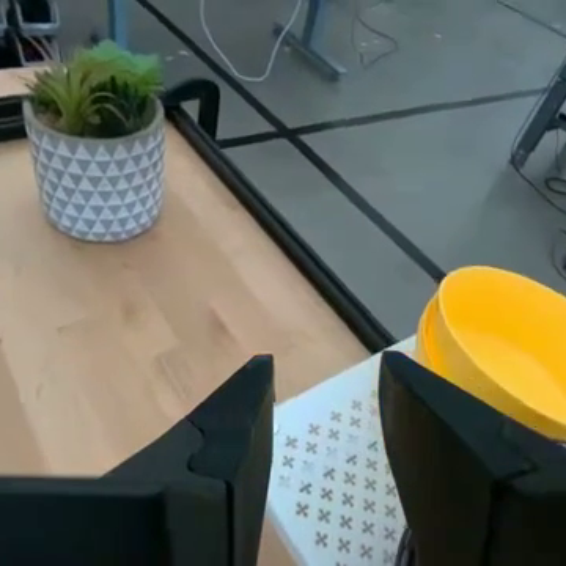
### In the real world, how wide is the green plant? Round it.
about 12 cm

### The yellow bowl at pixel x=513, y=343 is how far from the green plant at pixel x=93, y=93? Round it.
about 40 cm

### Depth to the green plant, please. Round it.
about 45 cm

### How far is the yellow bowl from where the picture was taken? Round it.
about 33 cm

